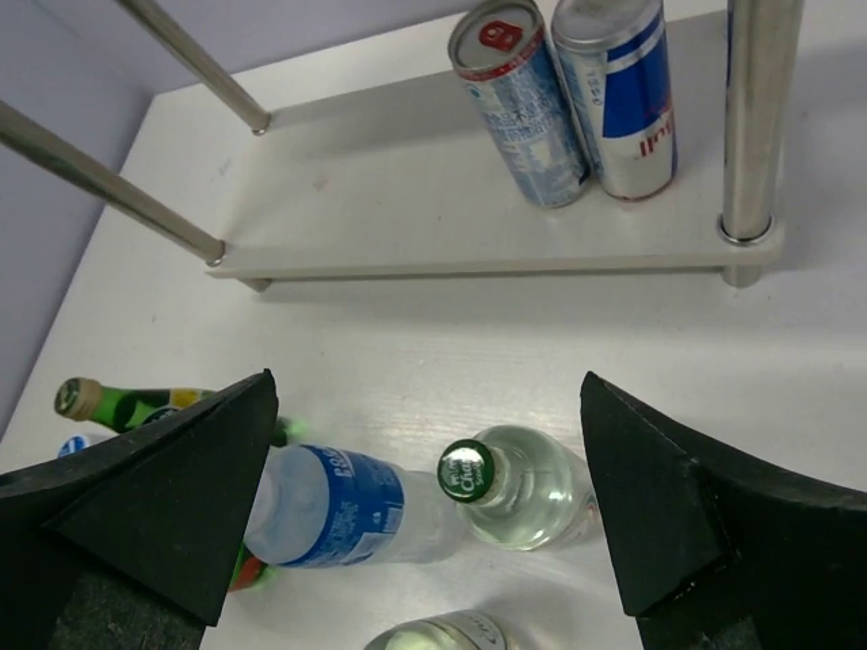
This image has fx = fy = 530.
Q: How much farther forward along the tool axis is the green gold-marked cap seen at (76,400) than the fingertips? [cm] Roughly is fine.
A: Approx. 10 cm.
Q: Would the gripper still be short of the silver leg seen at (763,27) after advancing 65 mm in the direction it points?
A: Yes.
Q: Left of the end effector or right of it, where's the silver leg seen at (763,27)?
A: Right.
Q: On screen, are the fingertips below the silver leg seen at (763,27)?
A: Yes.
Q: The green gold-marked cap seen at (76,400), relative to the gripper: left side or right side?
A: Left.
